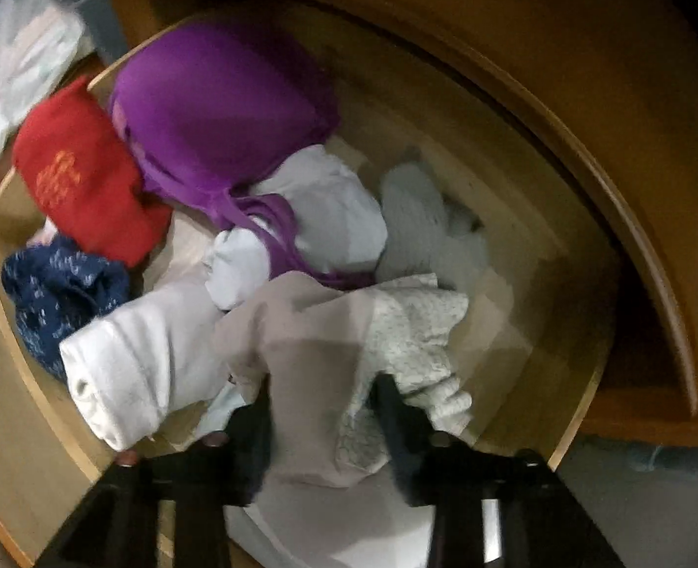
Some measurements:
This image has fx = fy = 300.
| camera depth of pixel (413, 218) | 140 millimeters |
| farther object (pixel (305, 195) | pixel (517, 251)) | pixel (517, 251) |
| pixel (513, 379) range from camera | 168 millimeters |
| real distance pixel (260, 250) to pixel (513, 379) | 168 millimeters |
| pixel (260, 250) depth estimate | 118 millimeters |
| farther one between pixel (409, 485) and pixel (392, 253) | pixel (392, 253) |
